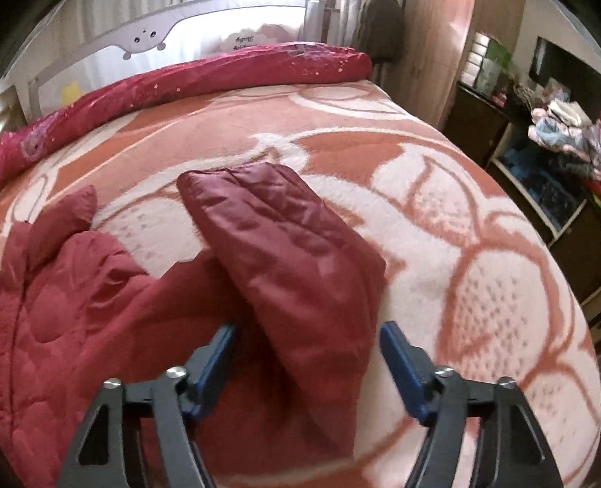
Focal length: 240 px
**Tell me the distance from the camera to the spot at pixel column 260, row 70.**
611 millimetres

**Does the spot at pixel column 202, row 204 appear closer to the camera than the spot at pixel column 274, row 191 in this picture? Write 1 for yes and 0 for no.**
1

**Which one is deeper in the image, the spot at pixel column 365, row 224 or the spot at pixel column 206, row 95?**
the spot at pixel column 206, row 95

**please estimate depth for the spot at pixel column 113, row 274**
168 millimetres

**What's the camera's distance to the spot at pixel column 315, row 252?**
149 millimetres

**Length of the straight line joining the spot at pixel column 260, row 70 and the spot at pixel column 365, row 224?**
663 millimetres

**What is the true 3D distance from the spot at pixel column 202, row 204 to the spot at pixel column 206, row 95?**
668 millimetres

